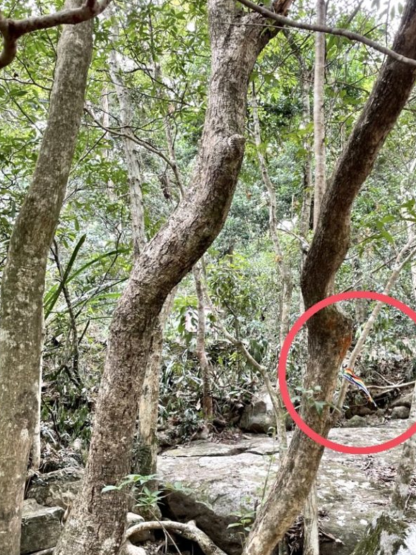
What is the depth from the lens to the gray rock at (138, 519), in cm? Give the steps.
Edges: (139, 515), (139, 544)
Physical span parallel to the image plane: about 31.4 cm
Apparent span = 544 - 515 = 29 px
Focal length: about 500 px
Distance from the camera = focal length * physical span / apparent span = 500 * 31.4 / 29 = 541.4 cm
